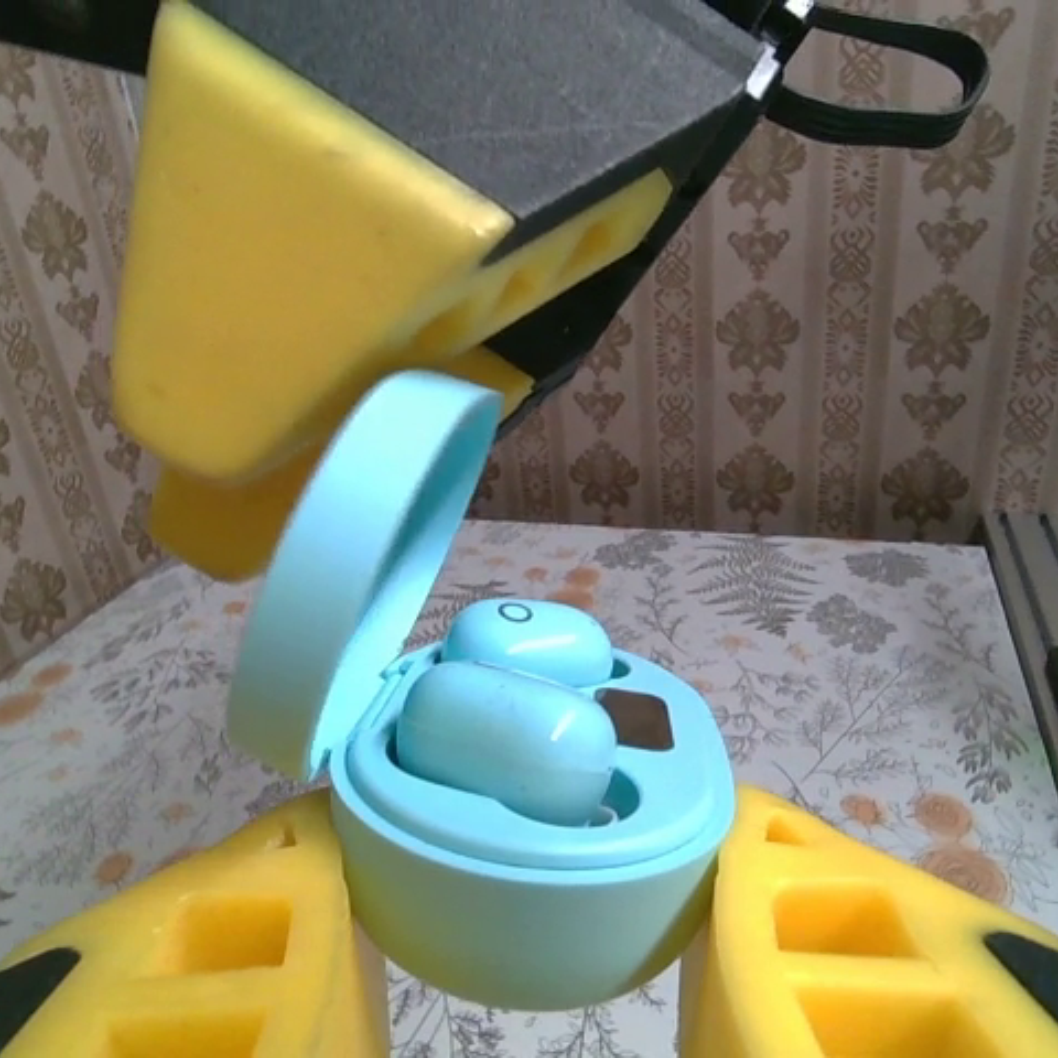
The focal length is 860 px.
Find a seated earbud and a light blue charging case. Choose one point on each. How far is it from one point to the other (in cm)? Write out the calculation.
Seated earbud: pixel (521, 739), depth ≈ 7.4 cm
Light blue charging case: pixel (516, 913), depth ≈ 6.7 cm
Offset across the image ≈ 1.2 cm
Depth offset = 7.4 − 6.7 = 0.7 cm
Total distance = √(offset across the image² + depth offset²) = √(1.2² + 0.7²) = 1.4 cm
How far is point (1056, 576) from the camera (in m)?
0.620
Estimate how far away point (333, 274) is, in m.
0.074
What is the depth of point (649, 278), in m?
0.727
